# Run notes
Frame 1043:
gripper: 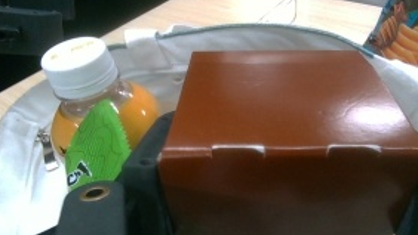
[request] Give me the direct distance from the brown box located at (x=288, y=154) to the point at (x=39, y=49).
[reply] 16.6 cm
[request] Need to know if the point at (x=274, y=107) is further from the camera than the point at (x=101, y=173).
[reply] No
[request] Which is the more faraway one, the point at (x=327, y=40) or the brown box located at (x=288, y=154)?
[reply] The point at (x=327, y=40)
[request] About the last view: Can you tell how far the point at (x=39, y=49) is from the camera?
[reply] 18.5 cm
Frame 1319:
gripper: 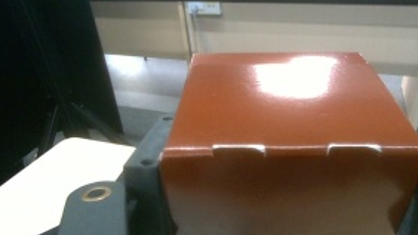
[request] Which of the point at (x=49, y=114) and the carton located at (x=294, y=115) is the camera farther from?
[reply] The point at (x=49, y=114)
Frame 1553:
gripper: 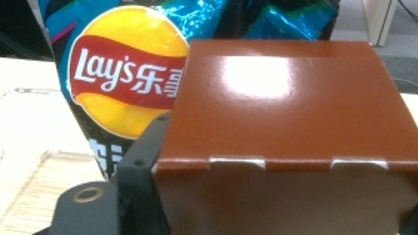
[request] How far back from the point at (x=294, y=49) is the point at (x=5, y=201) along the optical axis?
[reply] 20.9 cm
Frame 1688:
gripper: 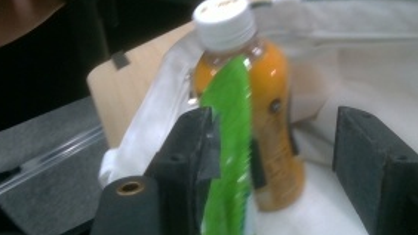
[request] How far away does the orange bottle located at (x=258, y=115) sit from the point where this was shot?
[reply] 18.4 cm
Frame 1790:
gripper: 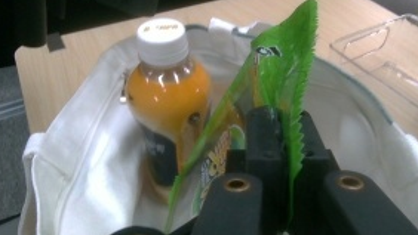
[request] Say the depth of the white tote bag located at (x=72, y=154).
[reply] 24.7 cm
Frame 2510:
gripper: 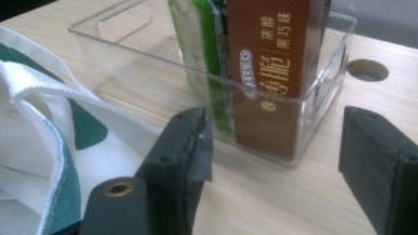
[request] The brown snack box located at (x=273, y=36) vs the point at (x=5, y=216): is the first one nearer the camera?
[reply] Yes
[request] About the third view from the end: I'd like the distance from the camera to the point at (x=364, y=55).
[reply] 24.6 cm
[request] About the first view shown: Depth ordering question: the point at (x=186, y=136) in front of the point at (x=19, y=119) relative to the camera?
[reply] Yes
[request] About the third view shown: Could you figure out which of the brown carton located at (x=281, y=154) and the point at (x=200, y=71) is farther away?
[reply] The point at (x=200, y=71)
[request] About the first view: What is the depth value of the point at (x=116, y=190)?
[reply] 7.0 cm
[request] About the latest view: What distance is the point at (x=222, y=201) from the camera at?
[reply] 25.9 cm
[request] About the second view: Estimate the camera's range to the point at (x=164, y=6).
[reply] 166.0 cm
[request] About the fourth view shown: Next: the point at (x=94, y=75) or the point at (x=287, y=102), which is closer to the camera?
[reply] The point at (x=287, y=102)
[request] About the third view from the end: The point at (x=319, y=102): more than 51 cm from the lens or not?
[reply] No
